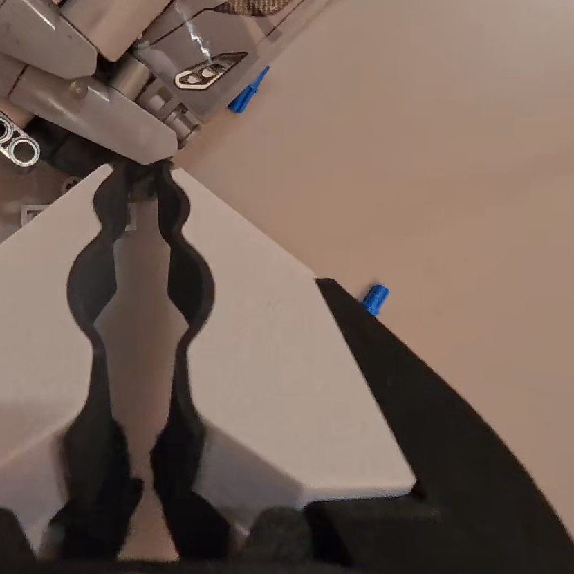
Which is more close to camera, pixel <498, 117> or pixel <174, 110>? Tell me briefly. -> Pixel <174, 110>, by the look of it.
Which is more close to camera, pixel <375, 153> or pixel <170, 119>? Tell me briefly. -> Pixel <170, 119>, by the look of it.
Which is more close to camera, pixel <104, 170> or pixel <221, 415>? Tell me briefly. -> Pixel <221, 415>, by the look of it.
